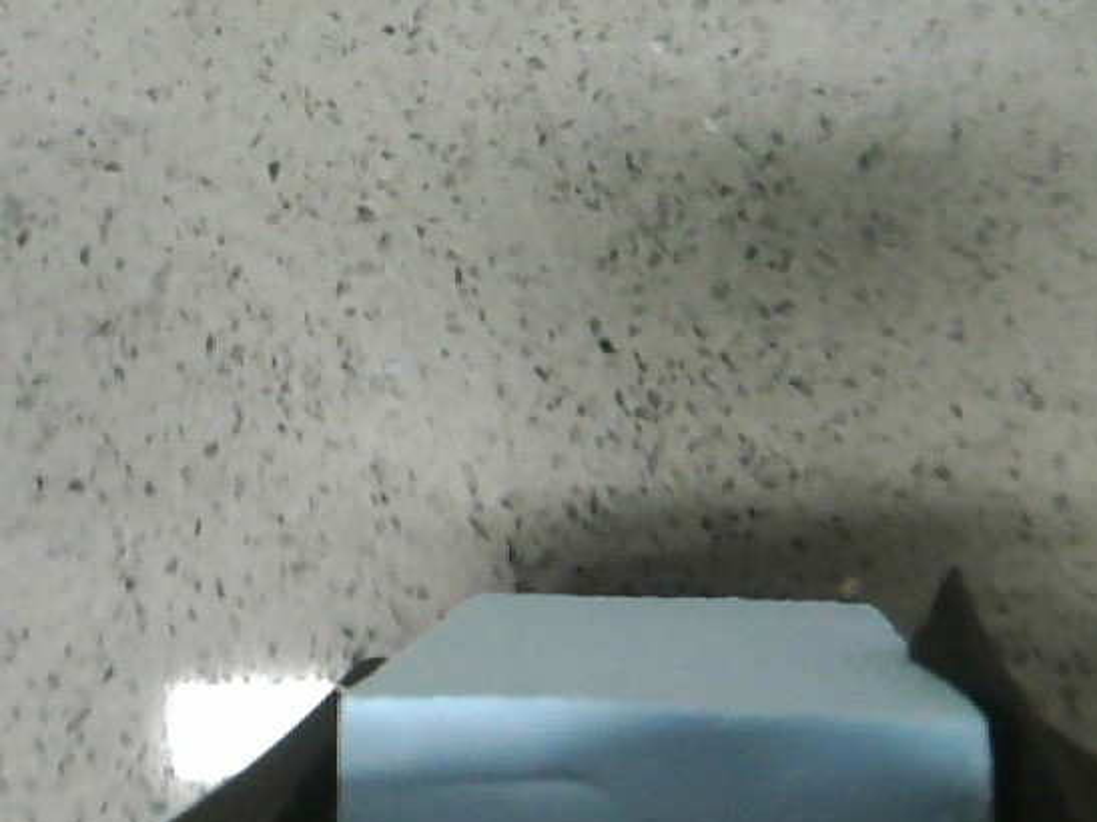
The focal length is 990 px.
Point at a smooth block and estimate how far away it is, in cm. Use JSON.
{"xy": [586, 780], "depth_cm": 9.1}
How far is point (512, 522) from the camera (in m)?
0.159
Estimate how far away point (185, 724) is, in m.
0.158
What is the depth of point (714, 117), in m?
0.163
